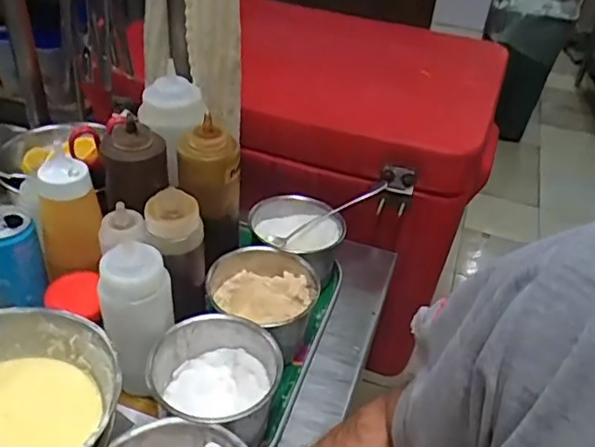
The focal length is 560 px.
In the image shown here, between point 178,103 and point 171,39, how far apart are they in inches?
4.21

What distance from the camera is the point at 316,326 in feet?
2.215

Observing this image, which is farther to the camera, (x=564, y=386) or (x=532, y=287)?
(x=532, y=287)

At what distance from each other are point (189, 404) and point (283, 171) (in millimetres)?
435

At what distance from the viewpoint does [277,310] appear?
649 millimetres

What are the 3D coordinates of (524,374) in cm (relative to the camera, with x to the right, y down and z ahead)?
(8.9, 5.9, 21.9)

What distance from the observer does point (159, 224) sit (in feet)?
1.754

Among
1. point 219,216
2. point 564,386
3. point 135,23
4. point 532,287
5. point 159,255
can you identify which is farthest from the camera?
point 135,23

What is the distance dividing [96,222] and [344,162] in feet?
1.327

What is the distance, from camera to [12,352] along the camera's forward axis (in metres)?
0.479

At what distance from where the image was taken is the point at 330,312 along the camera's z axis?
69.5 centimetres

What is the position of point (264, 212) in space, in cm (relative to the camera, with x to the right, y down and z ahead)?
(-4.5, -1.5, 76.7)

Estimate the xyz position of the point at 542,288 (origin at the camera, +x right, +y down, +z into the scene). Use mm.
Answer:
(97, 26, 222)

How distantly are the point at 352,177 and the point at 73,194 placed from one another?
439 mm

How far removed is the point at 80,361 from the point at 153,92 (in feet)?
1.016

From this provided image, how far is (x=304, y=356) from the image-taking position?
2.105 ft

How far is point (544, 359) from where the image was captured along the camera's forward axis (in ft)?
0.696

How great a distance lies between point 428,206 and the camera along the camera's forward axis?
0.862 meters

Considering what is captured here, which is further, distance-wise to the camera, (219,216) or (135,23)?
(135,23)

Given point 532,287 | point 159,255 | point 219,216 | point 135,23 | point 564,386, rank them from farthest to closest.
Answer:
point 135,23
point 219,216
point 159,255
point 532,287
point 564,386

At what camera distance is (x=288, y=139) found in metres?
0.851

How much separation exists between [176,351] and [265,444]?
0.411ft

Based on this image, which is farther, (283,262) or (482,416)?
(283,262)
